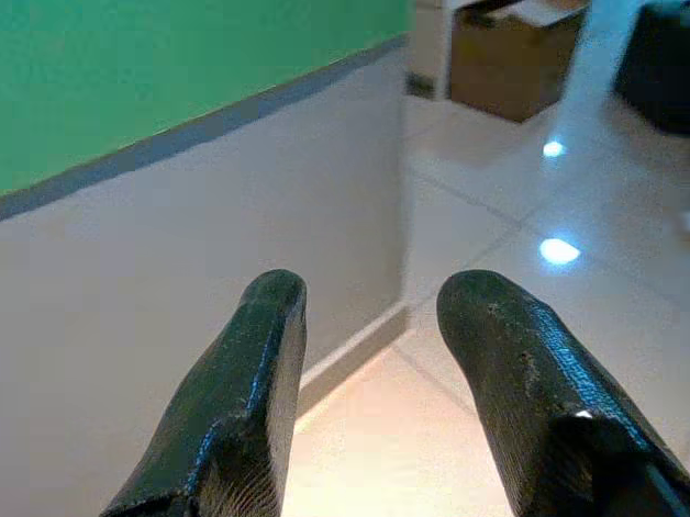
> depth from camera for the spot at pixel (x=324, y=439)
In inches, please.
Depth: 31.6 inches.
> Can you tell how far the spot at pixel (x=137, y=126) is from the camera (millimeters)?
Close to 382 millimeters.
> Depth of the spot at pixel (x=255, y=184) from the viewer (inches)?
Around 20.2 inches.
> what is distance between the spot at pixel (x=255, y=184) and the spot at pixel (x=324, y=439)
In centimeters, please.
Around 51.1 centimeters, point to point.
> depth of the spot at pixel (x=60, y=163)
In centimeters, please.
About 35.7 centimeters.
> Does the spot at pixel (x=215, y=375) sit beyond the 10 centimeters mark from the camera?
No.
